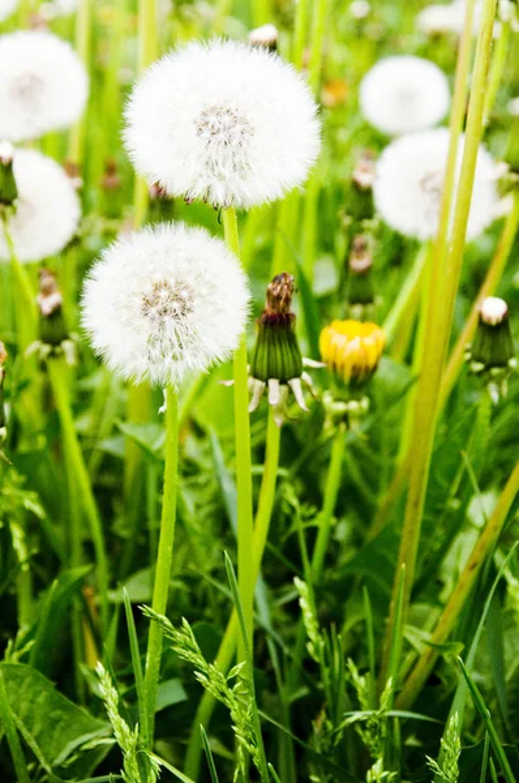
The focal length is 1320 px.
The range from the camera to the dandelion seed seen at 223,124 is 28.8 cm.
The direct distance between the dandelion seed seen at 223,124 and the dandelion stem seen at 243,454 works out to 7.6 cm.
Of the point at 183,285 and the point at 329,359, the shallower in depth is the point at 183,285.
From where the picture was taken, the dandelion stem seen at 243,454 is about 31.0 cm away.
In this image, the depth of the point at 230,325 is roughly 29.0 cm.
The distance from the camera to the point at 206,339 comes out to 28.9 cm.
